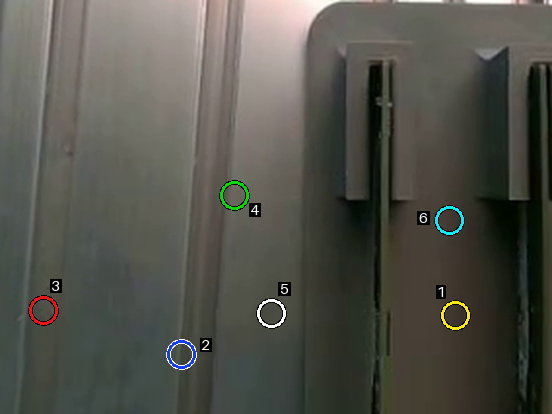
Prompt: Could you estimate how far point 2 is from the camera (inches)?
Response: 7.9

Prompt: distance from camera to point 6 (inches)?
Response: 7.5

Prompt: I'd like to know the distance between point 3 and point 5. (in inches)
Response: 2.3

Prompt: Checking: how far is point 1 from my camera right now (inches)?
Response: 7.5

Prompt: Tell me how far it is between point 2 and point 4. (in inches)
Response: 1.7

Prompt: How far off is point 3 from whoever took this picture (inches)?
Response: 8.0

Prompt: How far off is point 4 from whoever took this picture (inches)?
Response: 7.8

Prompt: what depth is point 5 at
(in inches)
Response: 7.8

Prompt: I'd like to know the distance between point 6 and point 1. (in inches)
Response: 0.9

